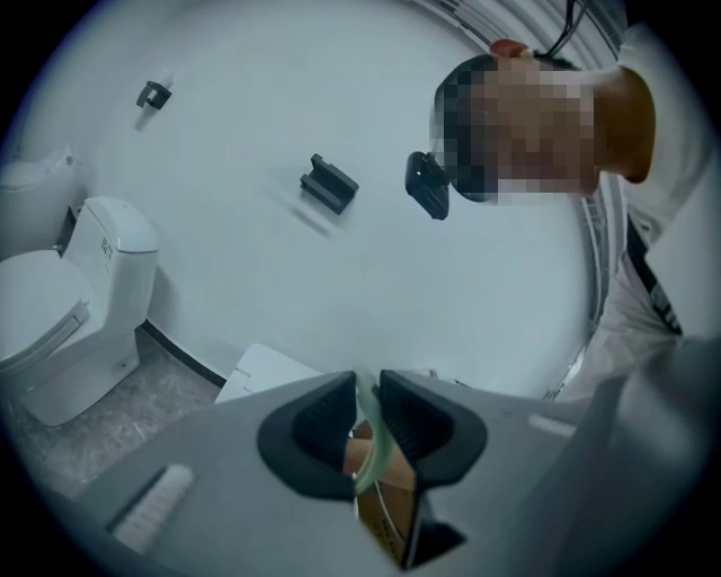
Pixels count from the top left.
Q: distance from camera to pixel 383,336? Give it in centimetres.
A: 72.7 cm from the camera.
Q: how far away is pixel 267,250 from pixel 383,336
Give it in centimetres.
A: 58.4 cm
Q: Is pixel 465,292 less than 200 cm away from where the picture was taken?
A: Yes.
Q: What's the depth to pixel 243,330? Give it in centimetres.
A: Roughly 61.5 cm.
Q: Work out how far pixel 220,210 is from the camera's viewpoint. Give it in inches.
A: 19.0 in or so.
